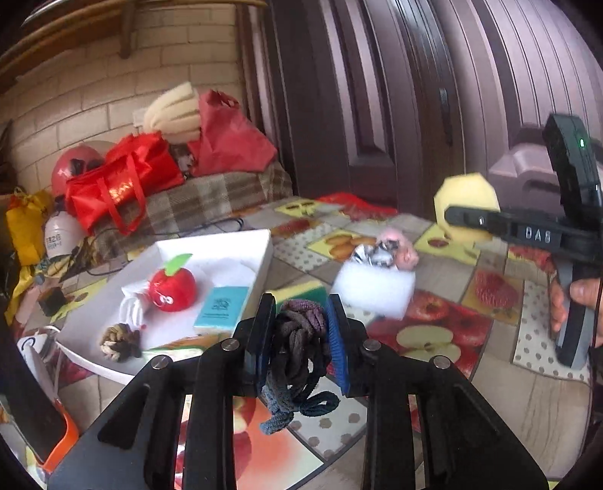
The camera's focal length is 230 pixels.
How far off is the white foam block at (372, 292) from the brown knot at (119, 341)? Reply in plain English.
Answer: It comes to 28.8 cm.
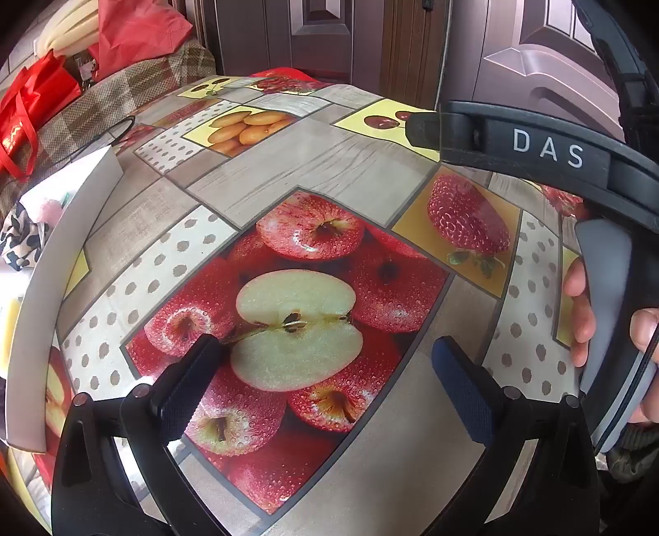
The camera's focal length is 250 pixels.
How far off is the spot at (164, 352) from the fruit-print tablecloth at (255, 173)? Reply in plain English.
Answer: It comes to 14.8 cm.
